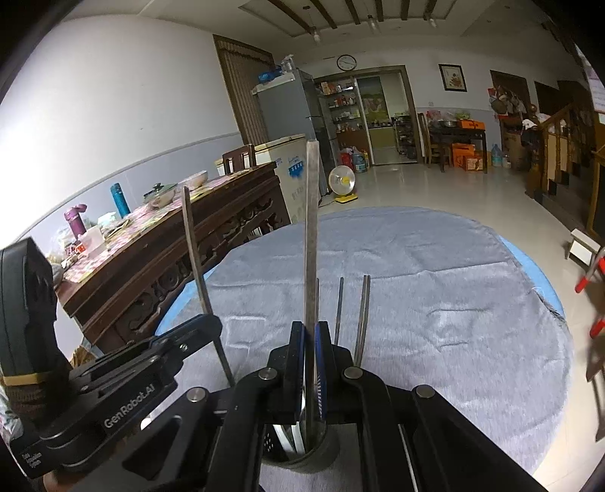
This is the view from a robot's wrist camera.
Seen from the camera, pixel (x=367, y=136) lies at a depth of 12.8ft.
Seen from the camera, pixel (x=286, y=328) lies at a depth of 1.3ft.
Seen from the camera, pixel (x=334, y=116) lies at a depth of 12.8ft.
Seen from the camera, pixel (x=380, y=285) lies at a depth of 1.4ft.
